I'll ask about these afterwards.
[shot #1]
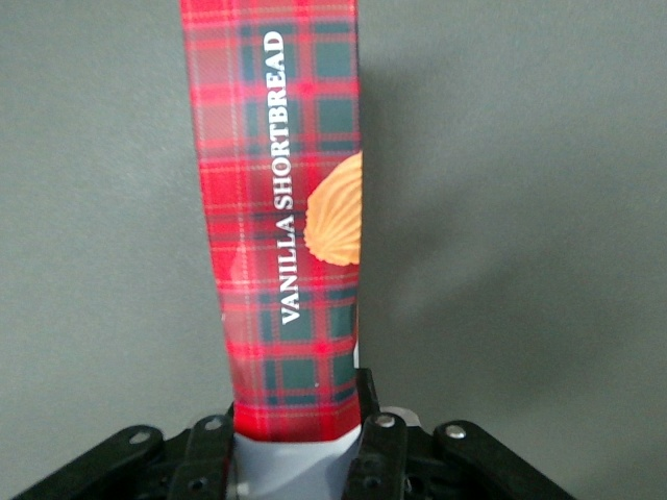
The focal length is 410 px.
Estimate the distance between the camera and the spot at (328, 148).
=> 96 mm
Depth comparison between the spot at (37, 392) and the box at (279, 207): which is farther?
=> The spot at (37, 392)
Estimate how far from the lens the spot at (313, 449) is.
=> 108 mm
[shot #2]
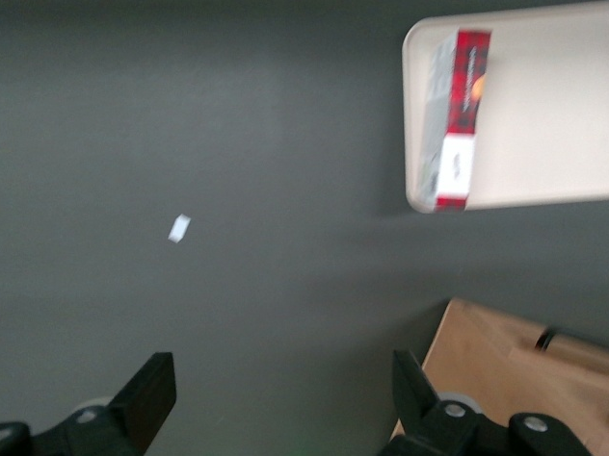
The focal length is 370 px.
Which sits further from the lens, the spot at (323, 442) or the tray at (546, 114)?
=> The spot at (323, 442)
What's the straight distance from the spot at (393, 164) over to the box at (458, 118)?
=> 136 mm
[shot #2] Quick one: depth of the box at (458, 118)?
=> 439 mm
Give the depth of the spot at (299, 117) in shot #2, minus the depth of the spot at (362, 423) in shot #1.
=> 435 mm
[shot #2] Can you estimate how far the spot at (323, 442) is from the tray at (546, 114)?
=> 651 mm
